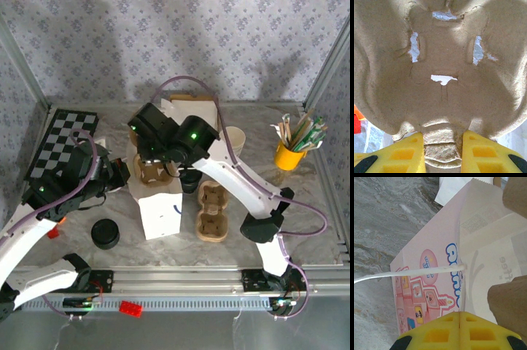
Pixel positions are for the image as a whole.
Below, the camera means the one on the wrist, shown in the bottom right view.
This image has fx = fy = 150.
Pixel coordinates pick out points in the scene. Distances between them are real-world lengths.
From the spot at pixel 365,344 to the spot at pixel 413,178 it is 43.1 centimetres.
The z-distance from the camera to the spot at pixel 389,186 is 40.9 centimetres.
Along the optical axis, the spot at pixel 413,178 is offset behind the spot at pixel 368,259 by 9.7 centimetres.
Along the camera's viewing axis, the spot at pixel 365,344 is 31.1 centimetres out.
